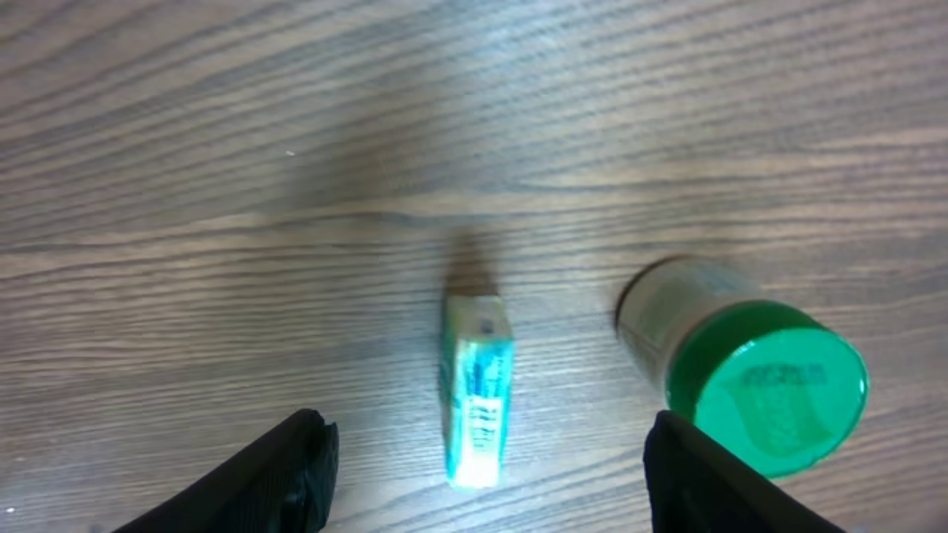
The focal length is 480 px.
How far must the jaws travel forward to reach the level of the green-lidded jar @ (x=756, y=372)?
6.7 centimeters.

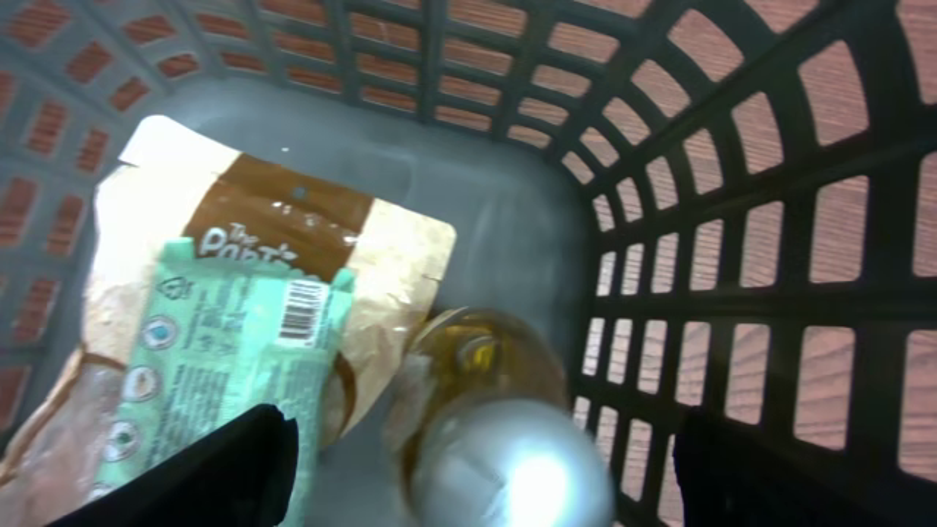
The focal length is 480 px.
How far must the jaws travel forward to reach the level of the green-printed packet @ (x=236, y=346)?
8.1 centimeters.

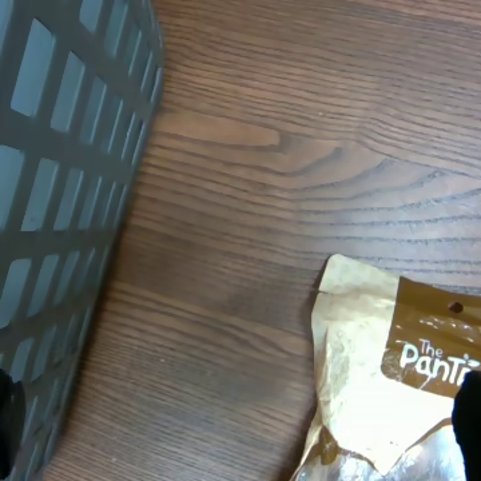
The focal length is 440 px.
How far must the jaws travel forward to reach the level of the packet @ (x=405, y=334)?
12.3 centimeters.

